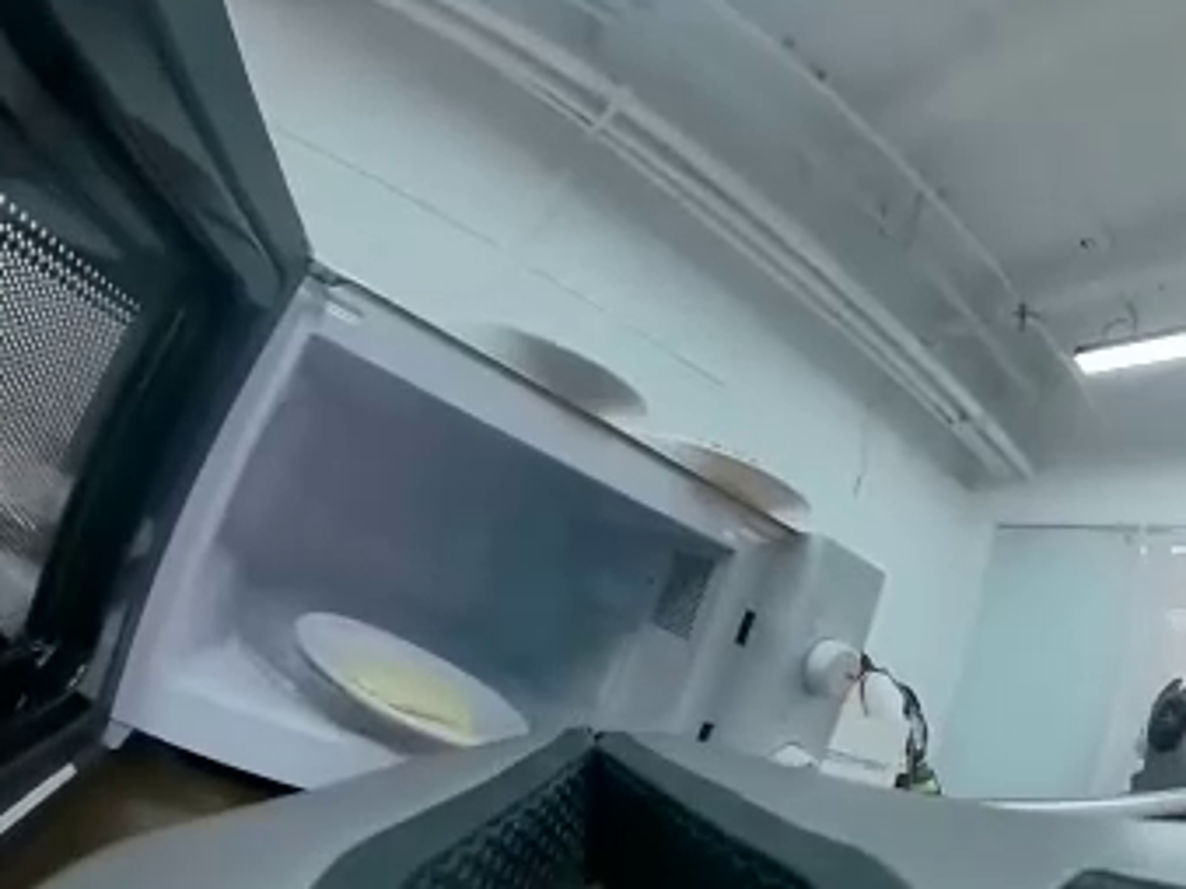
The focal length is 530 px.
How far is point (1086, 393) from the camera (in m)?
2.71
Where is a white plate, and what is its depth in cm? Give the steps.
Position in the image: (568, 376)
Endpoints: (477, 330), (640, 411)
Apparent size = sqrt((640 - 477)^2 + (411 - 330)^2) = 182 px
Actual size: about 9.5 cm
Distance from the camera = focal length * actual size / apparent size = 530 * 9.5 / 182 = 27.7 cm
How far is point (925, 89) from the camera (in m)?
2.19
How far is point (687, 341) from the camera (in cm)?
271.5
